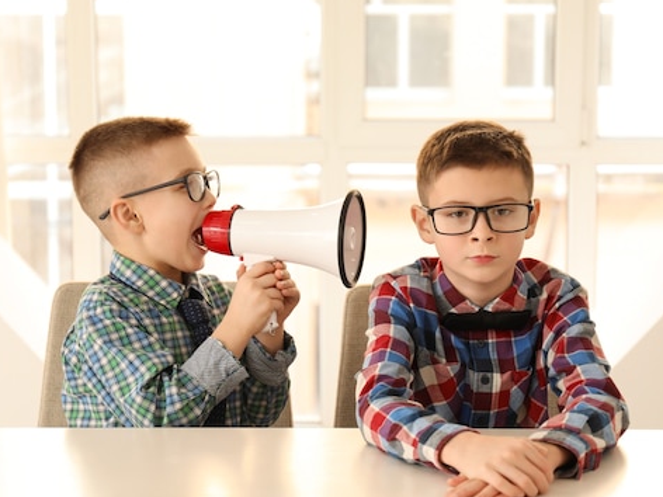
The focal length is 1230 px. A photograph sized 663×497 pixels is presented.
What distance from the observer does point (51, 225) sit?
13.3ft

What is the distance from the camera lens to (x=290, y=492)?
59.8 inches

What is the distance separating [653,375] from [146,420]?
5.96 ft

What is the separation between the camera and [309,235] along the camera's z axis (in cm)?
196

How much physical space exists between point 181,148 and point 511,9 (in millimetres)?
1866

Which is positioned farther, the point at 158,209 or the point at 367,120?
the point at 367,120

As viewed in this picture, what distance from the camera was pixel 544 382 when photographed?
6.72 feet

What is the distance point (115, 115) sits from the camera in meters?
3.95

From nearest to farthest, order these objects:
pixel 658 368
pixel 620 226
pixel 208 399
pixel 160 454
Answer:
pixel 160 454, pixel 208 399, pixel 658 368, pixel 620 226

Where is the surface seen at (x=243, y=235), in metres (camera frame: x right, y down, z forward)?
(-0.15, -0.02, 2.04)

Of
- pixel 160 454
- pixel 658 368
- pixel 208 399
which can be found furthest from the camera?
pixel 658 368

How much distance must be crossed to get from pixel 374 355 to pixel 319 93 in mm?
2071

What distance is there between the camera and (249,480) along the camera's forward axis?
1.56 metres

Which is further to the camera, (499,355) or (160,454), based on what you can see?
(499,355)

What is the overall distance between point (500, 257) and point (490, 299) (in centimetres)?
10

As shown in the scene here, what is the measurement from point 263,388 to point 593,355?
63 cm

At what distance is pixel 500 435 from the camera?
1.73m

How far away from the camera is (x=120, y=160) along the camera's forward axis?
2.25 meters

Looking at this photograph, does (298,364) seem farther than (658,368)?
Yes

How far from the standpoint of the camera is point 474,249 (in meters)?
2.00

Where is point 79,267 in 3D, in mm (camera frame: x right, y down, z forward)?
(-807, 61, 3930)

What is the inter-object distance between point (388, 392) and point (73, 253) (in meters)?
2.30

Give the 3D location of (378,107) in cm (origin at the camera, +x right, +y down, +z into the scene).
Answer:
(15, -45, 388)
